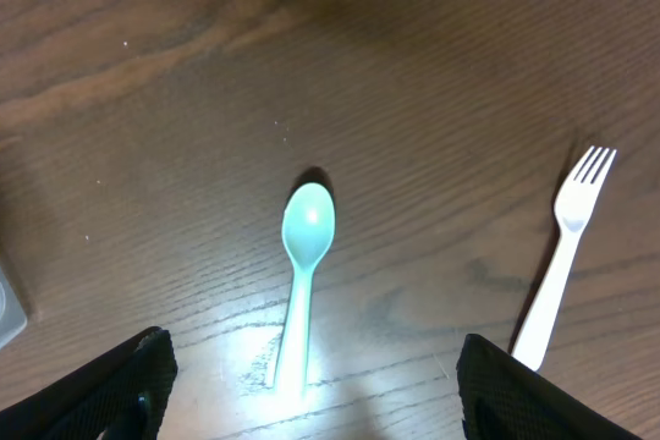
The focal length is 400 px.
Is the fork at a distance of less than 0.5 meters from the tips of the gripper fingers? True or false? true
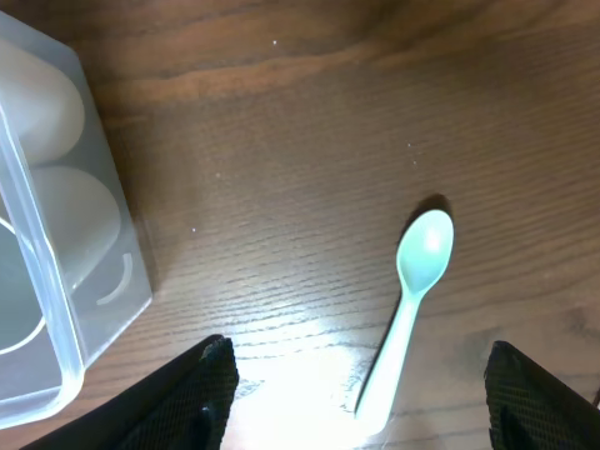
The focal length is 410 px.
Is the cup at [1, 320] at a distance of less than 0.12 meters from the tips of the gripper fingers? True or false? false
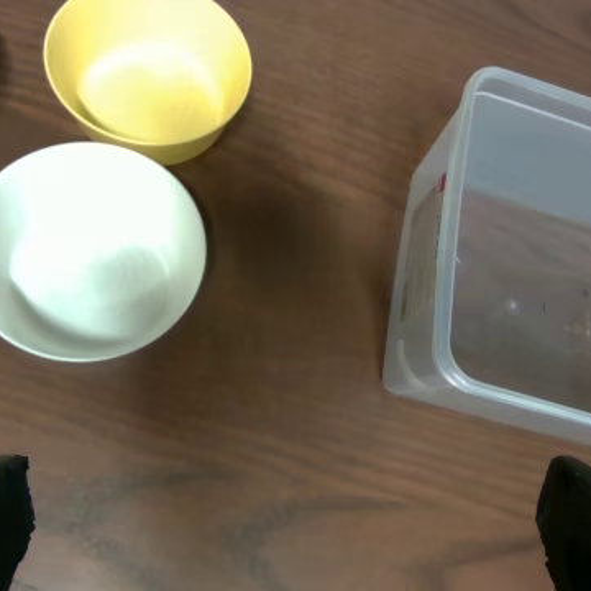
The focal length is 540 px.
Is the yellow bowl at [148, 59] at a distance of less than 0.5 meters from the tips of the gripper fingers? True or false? true
